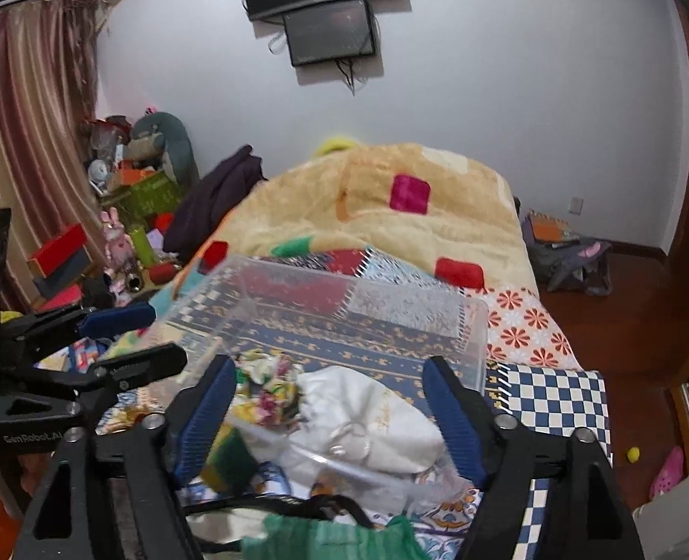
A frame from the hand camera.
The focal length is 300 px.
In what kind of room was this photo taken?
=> It was taken in a cluttered bedroom.
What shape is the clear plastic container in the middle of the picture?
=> Rectangular, like an open box
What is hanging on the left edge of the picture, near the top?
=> A striped curtain
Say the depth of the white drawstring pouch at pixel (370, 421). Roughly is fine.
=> I'd estimate 193 mm.
